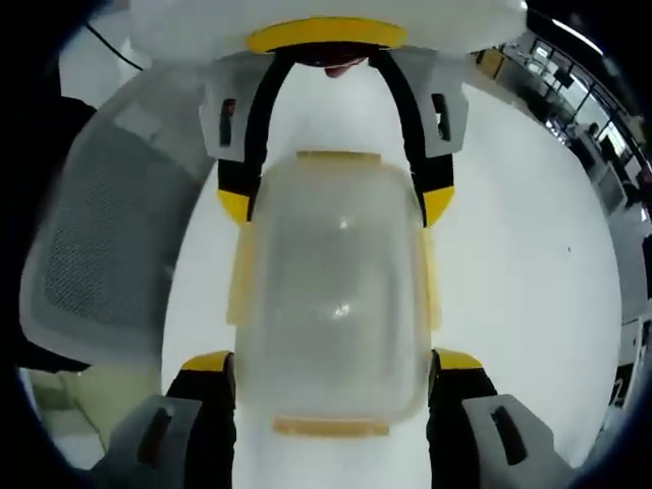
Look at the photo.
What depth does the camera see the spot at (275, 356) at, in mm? 134 millimeters.
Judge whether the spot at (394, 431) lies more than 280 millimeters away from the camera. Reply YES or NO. NO.
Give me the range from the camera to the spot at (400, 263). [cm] 15.6 centimeters.
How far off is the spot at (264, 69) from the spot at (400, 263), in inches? 5.8 inches.
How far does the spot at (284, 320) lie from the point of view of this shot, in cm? 14.4 centimeters.
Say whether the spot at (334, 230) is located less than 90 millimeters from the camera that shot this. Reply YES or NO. NO.
